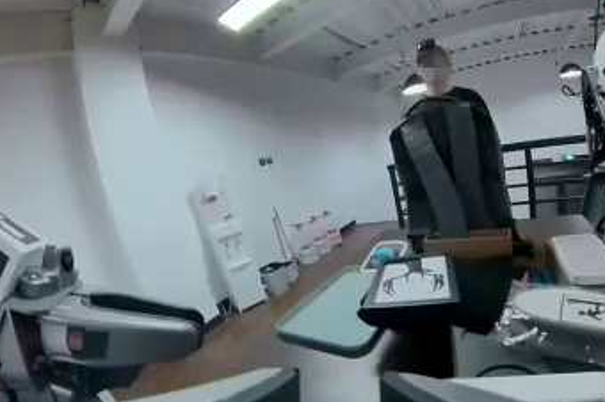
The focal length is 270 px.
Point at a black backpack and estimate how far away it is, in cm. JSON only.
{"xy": [443, 146], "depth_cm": 63.3}
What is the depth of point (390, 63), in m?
4.607
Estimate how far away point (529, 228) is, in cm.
76.5
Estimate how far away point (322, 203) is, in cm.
385.2
